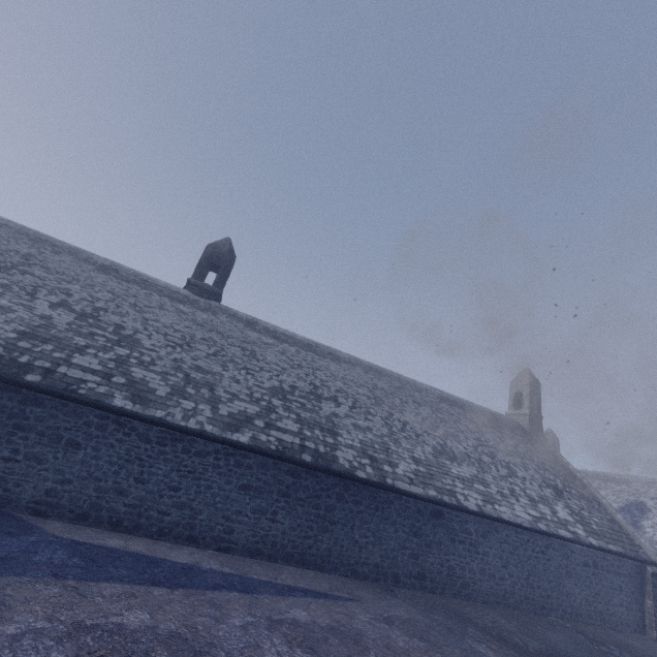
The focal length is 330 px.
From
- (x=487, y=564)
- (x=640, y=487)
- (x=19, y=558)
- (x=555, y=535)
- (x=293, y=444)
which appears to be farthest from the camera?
(x=640, y=487)

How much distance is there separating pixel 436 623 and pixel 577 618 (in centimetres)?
901

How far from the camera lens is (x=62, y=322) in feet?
36.0

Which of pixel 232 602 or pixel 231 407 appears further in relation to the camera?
pixel 231 407

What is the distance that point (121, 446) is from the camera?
29.7 feet

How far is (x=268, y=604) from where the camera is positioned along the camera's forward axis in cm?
704

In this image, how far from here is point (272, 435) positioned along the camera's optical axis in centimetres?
1093

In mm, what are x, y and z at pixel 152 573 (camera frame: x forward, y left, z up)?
(6924, 3693, -5160)

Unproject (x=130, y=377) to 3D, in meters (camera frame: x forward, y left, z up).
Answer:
(10.27, 6.15, -1.55)

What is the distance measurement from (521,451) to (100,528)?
19.8m

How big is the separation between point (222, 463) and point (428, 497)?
7287mm

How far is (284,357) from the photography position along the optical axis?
16107 millimetres

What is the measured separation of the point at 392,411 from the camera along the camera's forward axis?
16038 mm

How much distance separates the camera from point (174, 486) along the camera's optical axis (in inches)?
365

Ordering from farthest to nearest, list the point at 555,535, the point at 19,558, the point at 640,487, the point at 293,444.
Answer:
the point at 640,487
the point at 555,535
the point at 293,444
the point at 19,558

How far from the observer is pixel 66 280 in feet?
43.6

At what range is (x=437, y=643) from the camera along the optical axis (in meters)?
7.58

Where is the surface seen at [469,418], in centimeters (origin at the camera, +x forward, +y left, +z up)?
(1952, -834, -538)

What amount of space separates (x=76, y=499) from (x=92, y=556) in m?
2.15

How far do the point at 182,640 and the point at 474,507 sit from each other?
1094 centimetres

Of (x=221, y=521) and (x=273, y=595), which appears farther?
(x=221, y=521)

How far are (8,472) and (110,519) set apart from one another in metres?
2.63

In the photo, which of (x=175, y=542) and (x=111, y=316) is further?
(x=111, y=316)
